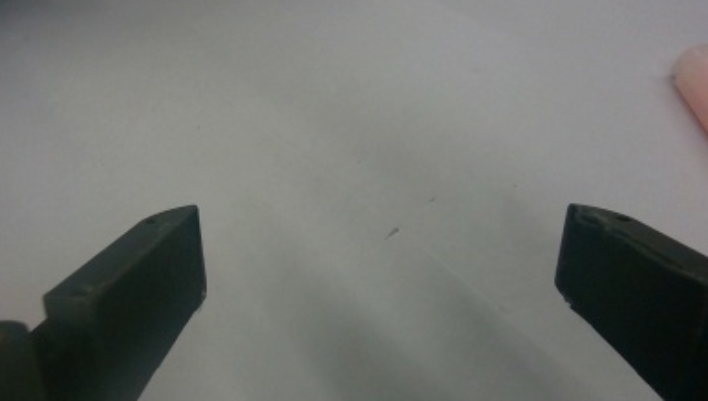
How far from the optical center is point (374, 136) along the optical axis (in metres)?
0.16

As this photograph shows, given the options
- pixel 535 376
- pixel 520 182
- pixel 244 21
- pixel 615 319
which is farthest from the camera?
pixel 244 21

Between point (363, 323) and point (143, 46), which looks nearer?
point (363, 323)

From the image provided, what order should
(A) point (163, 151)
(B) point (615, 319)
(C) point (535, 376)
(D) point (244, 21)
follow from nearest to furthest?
1. (B) point (615, 319)
2. (C) point (535, 376)
3. (A) point (163, 151)
4. (D) point (244, 21)

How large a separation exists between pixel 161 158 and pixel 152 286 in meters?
0.11

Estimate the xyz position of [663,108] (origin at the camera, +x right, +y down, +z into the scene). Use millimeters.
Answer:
(115, -34, 149)

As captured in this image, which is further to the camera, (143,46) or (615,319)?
(143,46)

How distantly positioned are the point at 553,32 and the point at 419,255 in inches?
4.66

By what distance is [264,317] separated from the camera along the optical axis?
13.2cm

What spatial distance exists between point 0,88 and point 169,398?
0.19 metres

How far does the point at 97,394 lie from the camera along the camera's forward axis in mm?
57

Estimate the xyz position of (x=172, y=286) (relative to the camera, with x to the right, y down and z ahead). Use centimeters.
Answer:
(-3.5, 1.7, 7.6)

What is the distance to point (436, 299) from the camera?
0.420 feet

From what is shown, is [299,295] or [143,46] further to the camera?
[143,46]

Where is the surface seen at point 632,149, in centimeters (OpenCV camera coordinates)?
(9.9, -1.8, 14.3)

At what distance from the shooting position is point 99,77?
0.20 meters

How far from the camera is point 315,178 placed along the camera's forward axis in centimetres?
15.4

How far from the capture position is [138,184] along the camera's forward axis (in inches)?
6.43

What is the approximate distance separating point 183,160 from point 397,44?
0.11 m

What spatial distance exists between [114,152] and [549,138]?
181 mm

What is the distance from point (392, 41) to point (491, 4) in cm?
5.0

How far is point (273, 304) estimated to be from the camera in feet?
0.44

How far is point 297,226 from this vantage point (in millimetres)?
146
